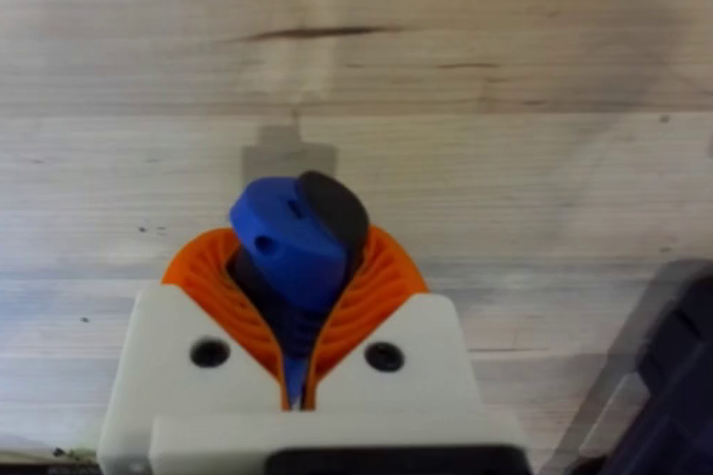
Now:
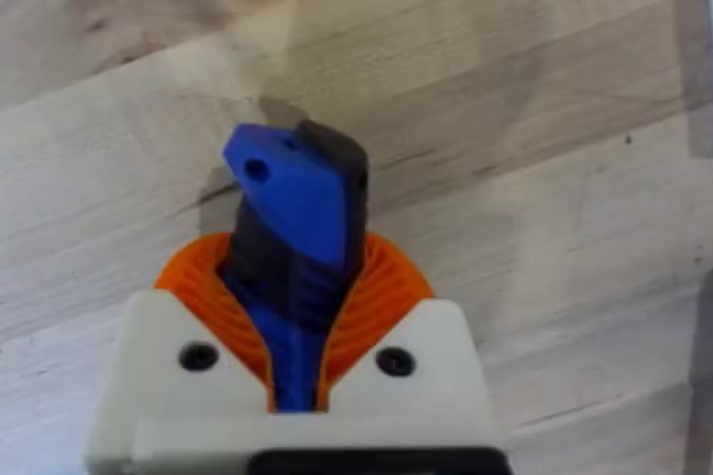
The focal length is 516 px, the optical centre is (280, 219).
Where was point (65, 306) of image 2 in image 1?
[81, 100]
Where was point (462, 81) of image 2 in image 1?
[552, 4]
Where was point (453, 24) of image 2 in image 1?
out of view
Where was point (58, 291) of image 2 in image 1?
[80, 81]
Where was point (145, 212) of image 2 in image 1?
[199, 28]
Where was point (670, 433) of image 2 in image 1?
[570, 393]
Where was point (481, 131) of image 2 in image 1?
[545, 62]
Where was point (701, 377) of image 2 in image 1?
[617, 352]
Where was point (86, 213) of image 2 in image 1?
[138, 7]
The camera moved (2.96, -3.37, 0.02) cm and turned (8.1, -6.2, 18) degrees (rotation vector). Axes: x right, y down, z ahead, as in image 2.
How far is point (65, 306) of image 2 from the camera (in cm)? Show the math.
In image 1: (81, 100)
Lens distortion: small
Corrected for the turn = (81, 100) rotated by (-8.1, 6.2, -18) degrees = (130, 232)
Disparity in y = 232 − 306 = -74 px
Pixels from centre = 232 − 219 = 13 px
Depth = (focal length × move down − pixels from centre × move ahead) ÷ disparity = (516 × (-3.37) − 13 × 0.02) ÷ (-74) = (-1738.92 − 0.26) ÷ (-74) = -1739.18 ÷ (-74) = 23.5 cm
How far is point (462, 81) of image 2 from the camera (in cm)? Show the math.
In image 1: (552, 4)
Lens distortion: small
Corrected for the turn = (552, 4) rotated by (-8.1, 6.2, -18) degrees = (537, -5)
Disparity in y = -5 − 81 = -86 px
Pixels from centre = -5 − 219 = -224 px
Depth = (focal length × move down − pixels from centre × move ahead) ÷ disparity = (516 × (-3.37) − (-224) × 0.02) ÷ (-86) = (-1738.92 − (-4.48)) ÷ (-86) = -1734.44 ÷ (-86) = 20.2 cm
